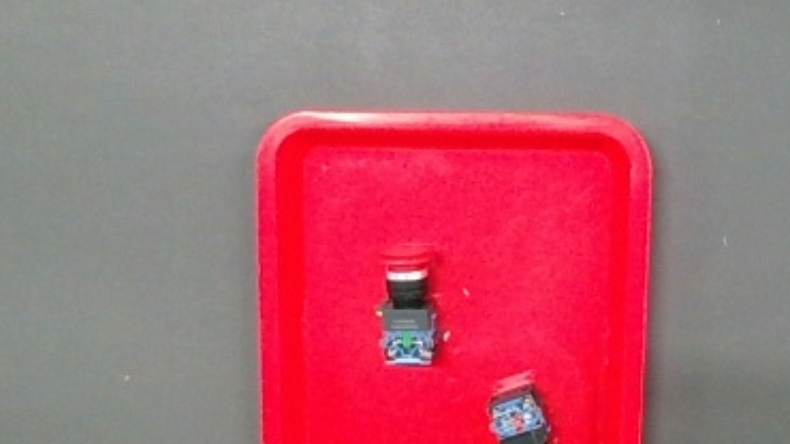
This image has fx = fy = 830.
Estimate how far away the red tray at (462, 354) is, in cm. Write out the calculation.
Physical size ≈ 26.8 cm
Edges: (263, 354), (643, 354)
Size in pixels = 643 − 263 = 380 px
Depth = focal length × physical size / size in pixels = 830 × 26.8 / 380 = 58.5 cm
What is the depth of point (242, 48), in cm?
58.1
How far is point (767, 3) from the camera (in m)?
0.540
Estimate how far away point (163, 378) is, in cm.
61.9
